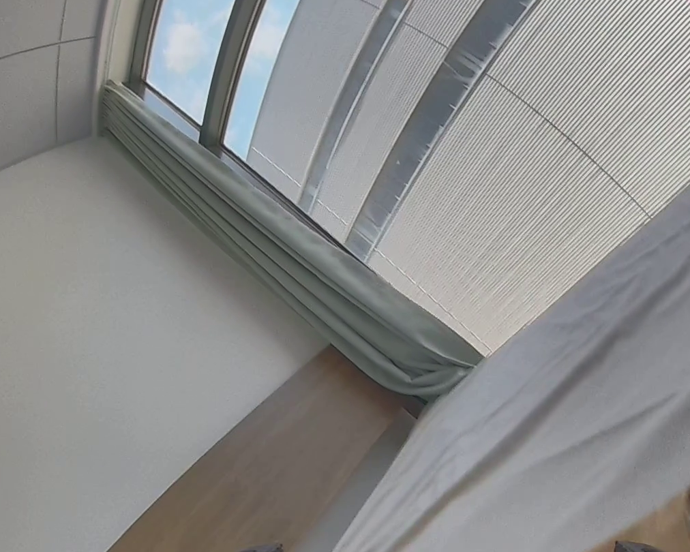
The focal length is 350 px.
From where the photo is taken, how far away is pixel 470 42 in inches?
36.22

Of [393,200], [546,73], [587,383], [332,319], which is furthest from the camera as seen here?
[332,319]

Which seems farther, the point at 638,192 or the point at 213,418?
the point at 213,418

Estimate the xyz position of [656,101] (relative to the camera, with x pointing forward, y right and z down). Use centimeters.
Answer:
(65.4, 72.2, -50.2)

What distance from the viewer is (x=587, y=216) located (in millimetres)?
849

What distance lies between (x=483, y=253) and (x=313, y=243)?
61.8cm

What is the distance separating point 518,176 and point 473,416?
2.258ft

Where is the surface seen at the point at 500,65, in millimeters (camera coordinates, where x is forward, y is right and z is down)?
(887, 383, -608)

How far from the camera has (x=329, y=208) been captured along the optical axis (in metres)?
1.42

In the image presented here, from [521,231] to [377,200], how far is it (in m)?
0.51

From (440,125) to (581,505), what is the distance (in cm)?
107.5

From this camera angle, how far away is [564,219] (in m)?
0.89

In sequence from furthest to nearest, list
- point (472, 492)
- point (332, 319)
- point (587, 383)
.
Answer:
point (332, 319) > point (472, 492) > point (587, 383)

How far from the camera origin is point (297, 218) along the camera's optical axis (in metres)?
1.49

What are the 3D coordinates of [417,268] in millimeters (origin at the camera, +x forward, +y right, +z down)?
(1261, 253, -32)

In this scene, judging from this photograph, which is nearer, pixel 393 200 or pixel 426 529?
pixel 426 529

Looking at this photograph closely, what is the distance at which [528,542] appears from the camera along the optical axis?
222 millimetres

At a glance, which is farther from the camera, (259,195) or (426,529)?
(259,195)

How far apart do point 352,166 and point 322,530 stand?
1.21m

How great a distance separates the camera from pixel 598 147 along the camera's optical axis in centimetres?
78.3

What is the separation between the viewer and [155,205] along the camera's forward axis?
1826 mm

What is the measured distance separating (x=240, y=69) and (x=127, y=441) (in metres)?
1.51

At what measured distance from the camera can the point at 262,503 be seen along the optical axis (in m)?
0.92
